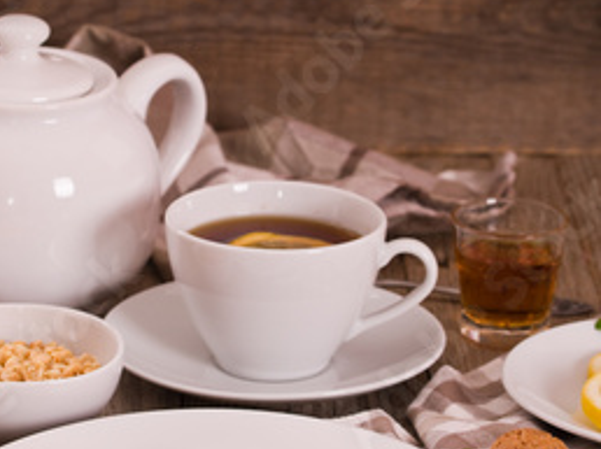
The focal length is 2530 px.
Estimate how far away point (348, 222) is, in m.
1.26
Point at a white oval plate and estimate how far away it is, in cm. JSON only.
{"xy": [192, 440], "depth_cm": 114.3}
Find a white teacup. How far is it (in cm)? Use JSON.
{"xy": [285, 282], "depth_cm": 119.9}
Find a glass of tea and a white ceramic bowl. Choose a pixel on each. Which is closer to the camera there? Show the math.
Glass of tea: pixel (506, 268), depth ≈ 128.9 cm
White ceramic bowl: pixel (12, 398), depth ≈ 114.2 cm
Compare the depths: 114.2 < 128.9
Answer: white ceramic bowl
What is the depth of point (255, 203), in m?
1.28
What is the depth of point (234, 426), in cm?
115.0
